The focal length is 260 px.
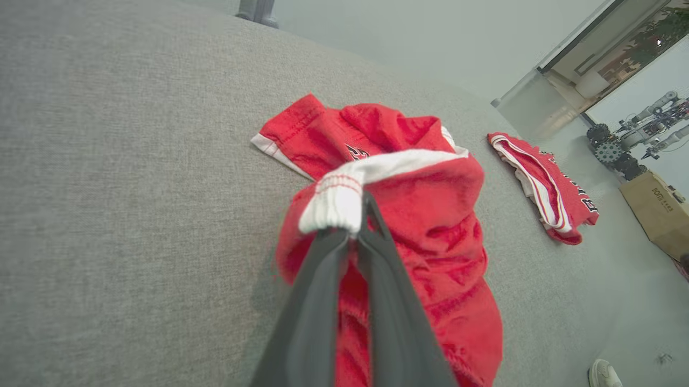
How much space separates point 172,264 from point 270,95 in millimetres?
154

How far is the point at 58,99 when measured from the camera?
5.67 inches

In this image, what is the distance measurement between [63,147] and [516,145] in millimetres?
488

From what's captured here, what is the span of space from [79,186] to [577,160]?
8.711 feet

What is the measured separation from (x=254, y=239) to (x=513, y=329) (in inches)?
8.99

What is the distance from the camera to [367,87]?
1.046 ft

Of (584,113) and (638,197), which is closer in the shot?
(638,197)

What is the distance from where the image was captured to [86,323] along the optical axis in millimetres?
104

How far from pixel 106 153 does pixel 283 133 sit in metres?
0.102

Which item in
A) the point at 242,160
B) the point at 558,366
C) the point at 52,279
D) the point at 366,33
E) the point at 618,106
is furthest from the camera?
the point at 618,106

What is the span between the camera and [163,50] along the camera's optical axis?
0.202 m

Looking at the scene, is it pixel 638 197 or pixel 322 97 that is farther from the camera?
pixel 638 197

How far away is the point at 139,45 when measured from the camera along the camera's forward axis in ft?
0.637

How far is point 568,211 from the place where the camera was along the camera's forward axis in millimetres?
348

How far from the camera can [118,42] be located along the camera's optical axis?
0.614ft

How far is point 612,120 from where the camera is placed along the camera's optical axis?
258.3cm

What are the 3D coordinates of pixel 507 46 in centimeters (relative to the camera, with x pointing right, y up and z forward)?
(51.5, 44.4, 81.5)

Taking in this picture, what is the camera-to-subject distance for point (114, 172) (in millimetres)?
138

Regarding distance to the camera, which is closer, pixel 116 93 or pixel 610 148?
pixel 116 93

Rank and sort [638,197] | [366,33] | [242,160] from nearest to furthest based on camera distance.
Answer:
[242,160] → [366,33] → [638,197]

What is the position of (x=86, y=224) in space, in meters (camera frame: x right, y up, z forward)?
(-0.123, -0.018, 0.121)

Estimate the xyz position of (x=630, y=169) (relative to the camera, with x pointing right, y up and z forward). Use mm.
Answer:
(2436, 152, 2130)

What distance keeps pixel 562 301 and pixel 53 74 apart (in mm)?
479
